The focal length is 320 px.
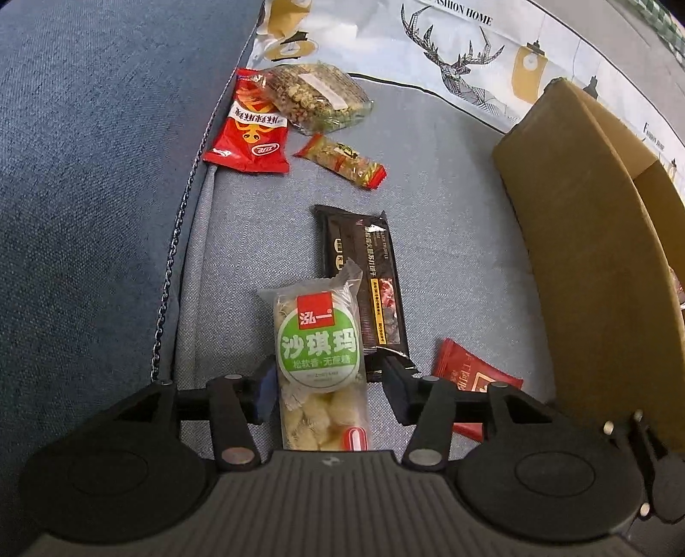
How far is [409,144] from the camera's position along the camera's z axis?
26.6 cm

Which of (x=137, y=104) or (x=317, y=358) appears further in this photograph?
(x=317, y=358)

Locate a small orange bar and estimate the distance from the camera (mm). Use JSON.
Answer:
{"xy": [342, 160], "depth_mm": 226}

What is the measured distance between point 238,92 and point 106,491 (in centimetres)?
28.8

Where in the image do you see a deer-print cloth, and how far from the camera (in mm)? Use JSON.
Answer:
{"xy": [450, 51], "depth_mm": 359}

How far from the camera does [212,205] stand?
202 mm

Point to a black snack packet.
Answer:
(369, 274)

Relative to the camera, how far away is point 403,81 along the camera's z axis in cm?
30.0

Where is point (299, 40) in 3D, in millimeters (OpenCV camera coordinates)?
(-42, -298, 296)

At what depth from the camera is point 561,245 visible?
21.8cm

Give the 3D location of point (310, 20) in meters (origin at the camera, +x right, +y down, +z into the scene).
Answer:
(-0.032, -0.357, 0.314)

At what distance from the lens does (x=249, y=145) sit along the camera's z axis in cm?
22.2

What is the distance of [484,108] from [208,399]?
0.432 m

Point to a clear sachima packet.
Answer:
(321,355)

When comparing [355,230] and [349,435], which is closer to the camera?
[349,435]

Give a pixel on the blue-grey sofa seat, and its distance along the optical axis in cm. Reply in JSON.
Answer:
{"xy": [450, 193], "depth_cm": 25.6}

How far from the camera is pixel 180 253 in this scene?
0.539 feet

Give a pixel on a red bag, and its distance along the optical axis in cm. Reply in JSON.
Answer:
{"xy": [248, 133], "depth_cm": 22.5}

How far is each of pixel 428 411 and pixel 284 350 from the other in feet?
0.249

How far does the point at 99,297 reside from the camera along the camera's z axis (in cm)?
7.7

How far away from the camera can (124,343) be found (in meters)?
0.095

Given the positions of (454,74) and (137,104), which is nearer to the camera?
(137,104)

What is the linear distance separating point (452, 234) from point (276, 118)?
173mm
